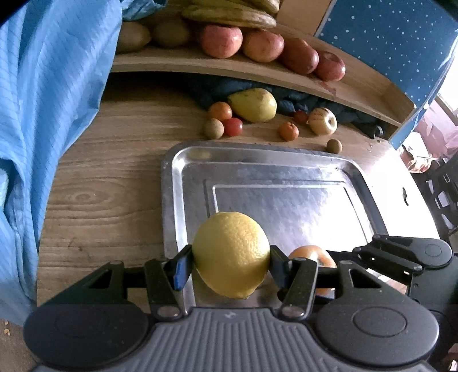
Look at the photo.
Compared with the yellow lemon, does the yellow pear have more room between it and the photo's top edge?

no

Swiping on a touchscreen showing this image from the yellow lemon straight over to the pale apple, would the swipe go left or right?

right

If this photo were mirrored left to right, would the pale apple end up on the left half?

yes

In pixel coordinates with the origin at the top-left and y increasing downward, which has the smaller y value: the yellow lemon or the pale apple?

the pale apple

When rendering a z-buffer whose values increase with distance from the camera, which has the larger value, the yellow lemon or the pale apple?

the pale apple

